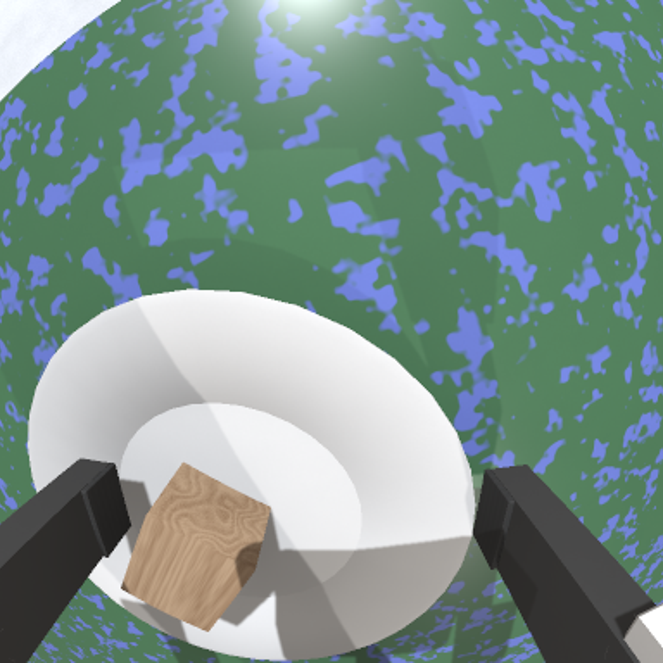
How far is the plate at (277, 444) laterally from where the fingertips are, in centimetres?
Left 0.5 centimeters

What three-part shift, in the hand's frame, reaches the block, in centimetres?
Left 2.3 centimeters; down 0.2 centimeters; back 1.6 centimeters

Up or down, in the image from the gripper's camera, to point the fingers at the plate?
Up

